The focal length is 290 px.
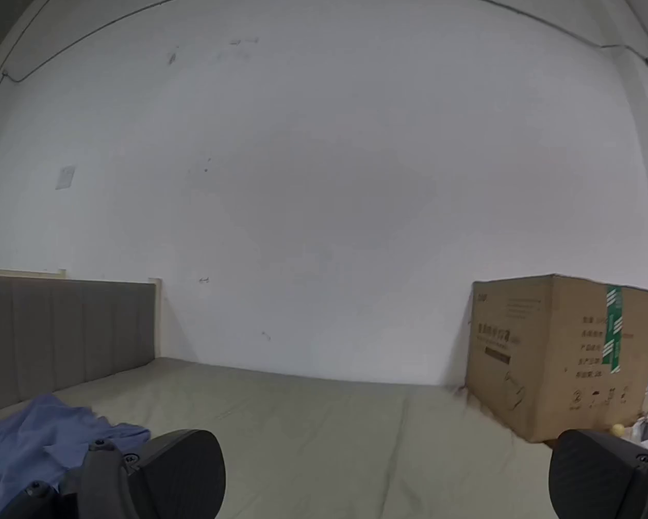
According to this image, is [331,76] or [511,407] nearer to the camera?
[511,407]

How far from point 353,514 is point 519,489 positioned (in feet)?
1.158

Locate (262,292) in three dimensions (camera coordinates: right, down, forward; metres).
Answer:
(-0.281, 0.143, 1.316)

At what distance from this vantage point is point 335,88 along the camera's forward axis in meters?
1.413

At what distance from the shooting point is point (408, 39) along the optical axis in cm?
142.2

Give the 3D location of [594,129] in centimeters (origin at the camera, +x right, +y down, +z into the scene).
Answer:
(167.9, -94.7, 122.6)

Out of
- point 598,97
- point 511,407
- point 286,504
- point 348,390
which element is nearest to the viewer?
point 286,504

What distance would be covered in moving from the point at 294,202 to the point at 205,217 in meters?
0.453

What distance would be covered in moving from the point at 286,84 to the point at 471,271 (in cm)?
137.9

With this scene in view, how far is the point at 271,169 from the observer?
1.386m

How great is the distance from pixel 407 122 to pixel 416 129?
0.057 meters

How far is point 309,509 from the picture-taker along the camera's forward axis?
38.2 cm

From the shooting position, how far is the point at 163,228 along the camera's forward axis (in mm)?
1416

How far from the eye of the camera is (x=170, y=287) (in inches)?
54.05

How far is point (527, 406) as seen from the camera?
0.622 metres

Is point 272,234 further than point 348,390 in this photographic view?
Yes

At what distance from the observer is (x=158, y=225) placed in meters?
1.423

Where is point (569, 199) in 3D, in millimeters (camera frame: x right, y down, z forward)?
(1316, -382, 1198)

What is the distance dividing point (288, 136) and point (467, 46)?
4.108 feet

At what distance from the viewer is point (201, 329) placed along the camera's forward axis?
1328mm

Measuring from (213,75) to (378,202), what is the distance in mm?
1301

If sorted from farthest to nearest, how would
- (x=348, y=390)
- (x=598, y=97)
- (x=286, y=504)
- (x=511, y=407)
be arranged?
(x=598, y=97) → (x=348, y=390) → (x=511, y=407) → (x=286, y=504)

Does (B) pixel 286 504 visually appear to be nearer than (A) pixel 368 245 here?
Yes
